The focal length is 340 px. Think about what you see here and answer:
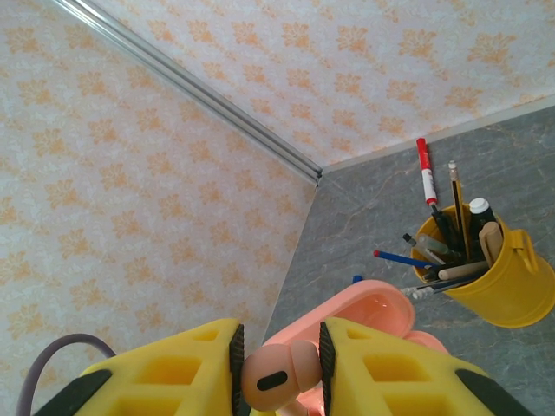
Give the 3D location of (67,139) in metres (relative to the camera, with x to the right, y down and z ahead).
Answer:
(-0.397, -0.121, 0.624)

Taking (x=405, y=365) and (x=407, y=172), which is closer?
(x=405, y=365)

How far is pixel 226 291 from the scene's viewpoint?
0.76 metres

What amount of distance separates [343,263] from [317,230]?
5.29 inches

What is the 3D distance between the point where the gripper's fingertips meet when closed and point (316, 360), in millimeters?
12

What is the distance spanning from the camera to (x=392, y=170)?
644 mm

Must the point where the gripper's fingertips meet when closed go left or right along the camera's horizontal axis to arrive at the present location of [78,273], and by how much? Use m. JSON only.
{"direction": "left", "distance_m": 0.367}

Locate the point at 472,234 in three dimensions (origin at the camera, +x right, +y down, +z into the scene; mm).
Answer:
(197, 30, 347)

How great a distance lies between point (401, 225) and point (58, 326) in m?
0.61

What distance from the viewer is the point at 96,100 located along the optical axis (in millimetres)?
660

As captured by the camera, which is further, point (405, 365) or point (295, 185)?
point (295, 185)

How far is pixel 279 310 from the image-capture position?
27.98 inches

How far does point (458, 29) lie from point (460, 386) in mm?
511

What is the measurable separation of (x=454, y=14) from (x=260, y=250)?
0.59m

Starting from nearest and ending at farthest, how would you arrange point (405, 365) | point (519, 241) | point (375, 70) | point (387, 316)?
point (405, 365)
point (387, 316)
point (519, 241)
point (375, 70)

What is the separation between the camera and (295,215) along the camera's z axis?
88.3 centimetres

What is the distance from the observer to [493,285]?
0.998ft

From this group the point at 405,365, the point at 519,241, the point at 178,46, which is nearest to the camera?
the point at 405,365

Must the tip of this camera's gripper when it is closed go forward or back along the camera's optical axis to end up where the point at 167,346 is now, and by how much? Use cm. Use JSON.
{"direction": "back", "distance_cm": 2.1}

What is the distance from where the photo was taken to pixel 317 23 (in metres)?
0.52

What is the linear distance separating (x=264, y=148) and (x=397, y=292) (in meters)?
0.77

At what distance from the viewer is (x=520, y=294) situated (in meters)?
0.32

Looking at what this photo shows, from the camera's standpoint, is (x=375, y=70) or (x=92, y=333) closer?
(x=375, y=70)

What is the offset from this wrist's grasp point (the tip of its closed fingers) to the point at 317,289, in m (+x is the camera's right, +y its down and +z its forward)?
(0.070, 0.126, 0.552)

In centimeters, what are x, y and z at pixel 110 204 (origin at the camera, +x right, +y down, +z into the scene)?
(-32.9, -0.2, 65.1)

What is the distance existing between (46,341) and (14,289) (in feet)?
0.34

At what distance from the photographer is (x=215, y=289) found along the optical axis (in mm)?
744
